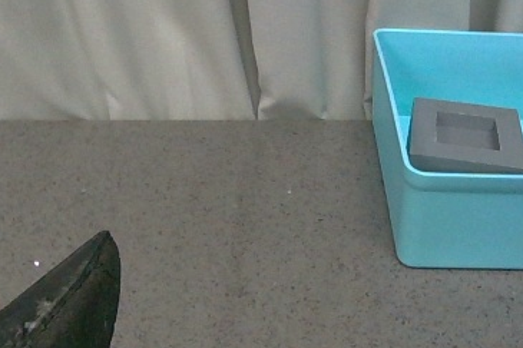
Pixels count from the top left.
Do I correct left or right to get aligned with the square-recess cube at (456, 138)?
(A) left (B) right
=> (B) right
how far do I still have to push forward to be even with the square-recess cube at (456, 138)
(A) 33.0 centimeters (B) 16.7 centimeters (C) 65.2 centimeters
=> (A) 33.0 centimeters
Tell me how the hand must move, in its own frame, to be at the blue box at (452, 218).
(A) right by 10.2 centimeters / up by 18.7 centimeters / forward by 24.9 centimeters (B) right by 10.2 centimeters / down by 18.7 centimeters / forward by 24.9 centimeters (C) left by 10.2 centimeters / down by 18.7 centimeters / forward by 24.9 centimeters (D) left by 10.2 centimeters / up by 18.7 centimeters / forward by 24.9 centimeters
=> (B) right by 10.2 centimeters / down by 18.7 centimeters / forward by 24.9 centimeters
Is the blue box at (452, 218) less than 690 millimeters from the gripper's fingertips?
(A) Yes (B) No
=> (A) Yes
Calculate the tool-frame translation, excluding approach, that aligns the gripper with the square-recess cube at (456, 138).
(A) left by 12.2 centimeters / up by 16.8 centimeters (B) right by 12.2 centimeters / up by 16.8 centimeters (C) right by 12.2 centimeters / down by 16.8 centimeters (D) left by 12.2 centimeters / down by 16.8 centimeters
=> (C) right by 12.2 centimeters / down by 16.8 centimeters
